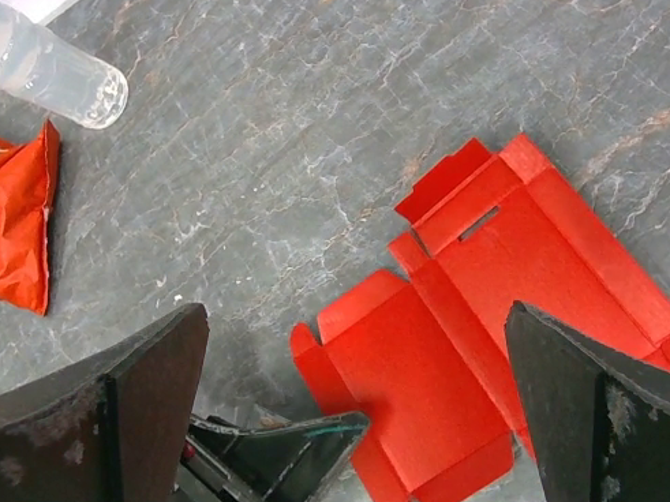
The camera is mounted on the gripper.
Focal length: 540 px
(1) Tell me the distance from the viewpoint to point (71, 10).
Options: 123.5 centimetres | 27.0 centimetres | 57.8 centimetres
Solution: 57.8 centimetres
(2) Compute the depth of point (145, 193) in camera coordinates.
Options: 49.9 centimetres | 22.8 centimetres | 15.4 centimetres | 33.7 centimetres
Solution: 49.9 centimetres
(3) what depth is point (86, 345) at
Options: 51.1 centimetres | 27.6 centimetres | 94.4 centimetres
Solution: 51.1 centimetres
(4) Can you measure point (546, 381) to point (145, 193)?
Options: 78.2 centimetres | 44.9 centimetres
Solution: 44.9 centimetres
